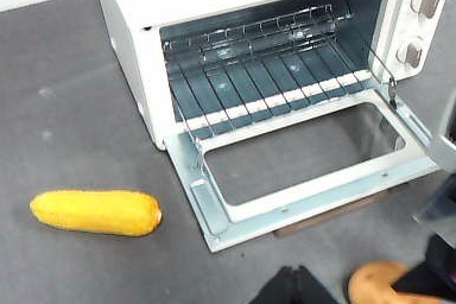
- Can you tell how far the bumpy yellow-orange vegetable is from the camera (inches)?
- 21.5 in
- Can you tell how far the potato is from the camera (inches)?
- 20.1 in
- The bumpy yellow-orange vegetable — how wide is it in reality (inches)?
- 1.7 in
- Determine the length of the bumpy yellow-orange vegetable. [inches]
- 5.4 in
